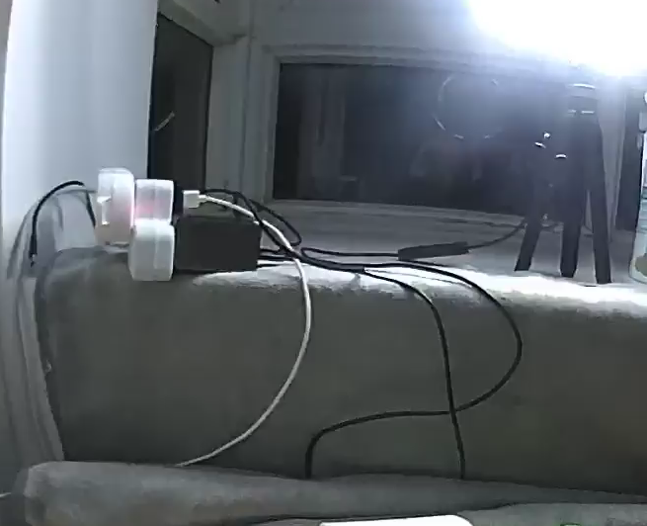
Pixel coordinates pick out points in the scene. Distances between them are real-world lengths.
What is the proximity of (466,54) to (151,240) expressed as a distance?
869mm

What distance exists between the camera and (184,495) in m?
0.410

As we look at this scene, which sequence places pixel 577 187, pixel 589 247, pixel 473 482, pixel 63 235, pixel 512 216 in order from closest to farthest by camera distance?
pixel 473 482
pixel 577 187
pixel 589 247
pixel 63 235
pixel 512 216

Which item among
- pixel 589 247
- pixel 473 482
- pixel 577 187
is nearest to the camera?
pixel 473 482

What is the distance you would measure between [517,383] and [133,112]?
548 millimetres

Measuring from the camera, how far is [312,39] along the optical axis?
1.139m

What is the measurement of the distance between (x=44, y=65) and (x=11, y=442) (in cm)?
34.5

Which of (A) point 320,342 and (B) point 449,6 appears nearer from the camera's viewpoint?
(A) point 320,342

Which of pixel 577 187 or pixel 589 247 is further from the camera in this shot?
pixel 589 247

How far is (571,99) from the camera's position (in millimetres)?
491

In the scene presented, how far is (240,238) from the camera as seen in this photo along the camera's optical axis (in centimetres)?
45.9

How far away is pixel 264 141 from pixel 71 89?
646 millimetres

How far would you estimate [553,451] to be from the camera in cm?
41.1

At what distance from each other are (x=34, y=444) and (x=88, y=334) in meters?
0.123

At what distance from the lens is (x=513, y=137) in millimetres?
1151

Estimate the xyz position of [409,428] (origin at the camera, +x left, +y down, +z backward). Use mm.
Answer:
(-62, 119, -427)

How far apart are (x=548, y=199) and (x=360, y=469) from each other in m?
0.268

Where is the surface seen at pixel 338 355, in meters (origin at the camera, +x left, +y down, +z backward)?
(-0.010, 0.065, -0.430)

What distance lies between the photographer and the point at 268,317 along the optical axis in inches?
17.14

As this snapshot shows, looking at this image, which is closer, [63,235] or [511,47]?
[63,235]

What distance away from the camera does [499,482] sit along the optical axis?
419 mm

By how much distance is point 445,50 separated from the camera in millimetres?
1106

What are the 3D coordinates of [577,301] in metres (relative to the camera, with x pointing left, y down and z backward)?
(-0.180, 0.022, -0.408)
